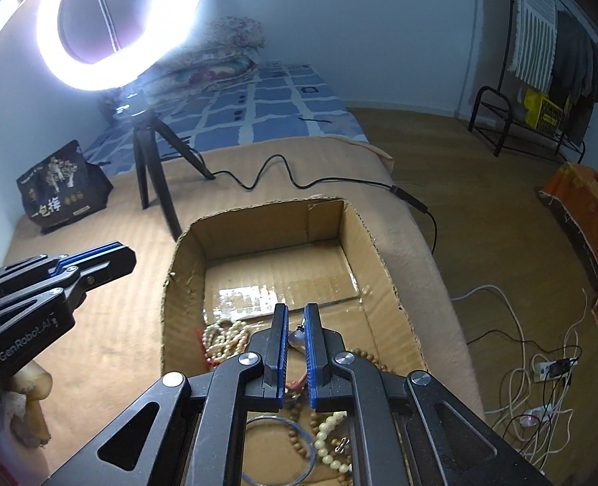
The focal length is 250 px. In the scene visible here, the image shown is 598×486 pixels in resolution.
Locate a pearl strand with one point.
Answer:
(221, 337)

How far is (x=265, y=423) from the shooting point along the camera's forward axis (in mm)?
159

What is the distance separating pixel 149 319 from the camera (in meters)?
0.23

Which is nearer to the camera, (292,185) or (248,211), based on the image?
(248,211)

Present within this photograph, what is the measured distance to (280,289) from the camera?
23.6cm

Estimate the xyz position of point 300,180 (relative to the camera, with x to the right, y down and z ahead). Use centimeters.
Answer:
(0.2, -9.4, 36.0)

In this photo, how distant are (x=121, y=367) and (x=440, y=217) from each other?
92.7 cm

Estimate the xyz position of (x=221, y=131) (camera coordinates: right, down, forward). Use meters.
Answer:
(-0.187, -0.269, 0.530)

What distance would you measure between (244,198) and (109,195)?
311mm

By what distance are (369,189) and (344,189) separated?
0.04m

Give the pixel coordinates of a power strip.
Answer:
[543, 369]

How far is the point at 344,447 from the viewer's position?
13.4cm

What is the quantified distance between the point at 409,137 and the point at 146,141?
4.162 feet

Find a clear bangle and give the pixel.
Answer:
(281, 453)

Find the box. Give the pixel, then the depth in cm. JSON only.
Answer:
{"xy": [181, 257], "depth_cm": 20.8}

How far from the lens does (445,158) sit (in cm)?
102.0

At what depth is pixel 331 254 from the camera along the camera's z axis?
0.26m

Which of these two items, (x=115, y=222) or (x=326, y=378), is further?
(x=115, y=222)

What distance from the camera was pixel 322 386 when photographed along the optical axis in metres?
0.07

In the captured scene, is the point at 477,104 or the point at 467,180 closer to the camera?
the point at 467,180

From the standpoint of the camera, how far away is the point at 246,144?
0.45 m
